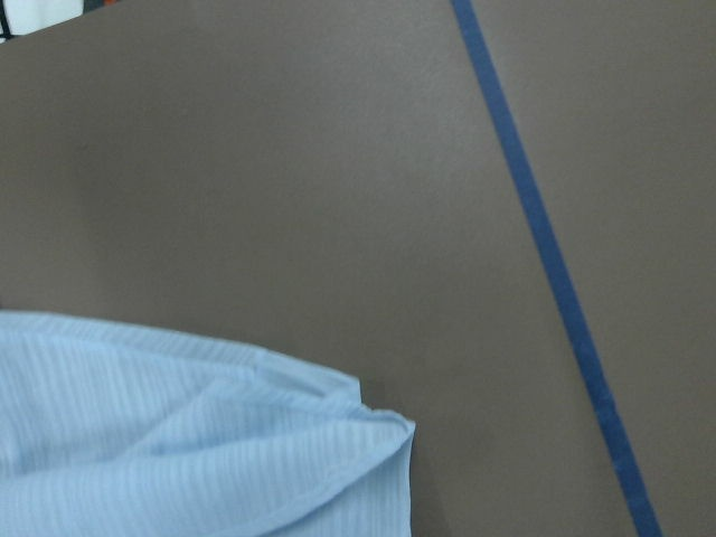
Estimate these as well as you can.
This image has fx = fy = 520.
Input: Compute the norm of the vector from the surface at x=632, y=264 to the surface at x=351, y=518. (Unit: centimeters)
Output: 17.5 centimetres
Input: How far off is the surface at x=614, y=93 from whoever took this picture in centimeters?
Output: 25.8 centimetres
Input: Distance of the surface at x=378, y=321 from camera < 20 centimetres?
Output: No
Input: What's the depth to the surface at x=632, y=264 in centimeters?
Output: 24.3 centimetres
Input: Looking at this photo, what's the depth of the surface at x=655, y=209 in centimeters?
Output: 24.6 centimetres
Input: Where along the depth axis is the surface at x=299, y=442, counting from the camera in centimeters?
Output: 23.9 centimetres
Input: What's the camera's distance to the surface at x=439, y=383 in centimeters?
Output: 24.2 centimetres
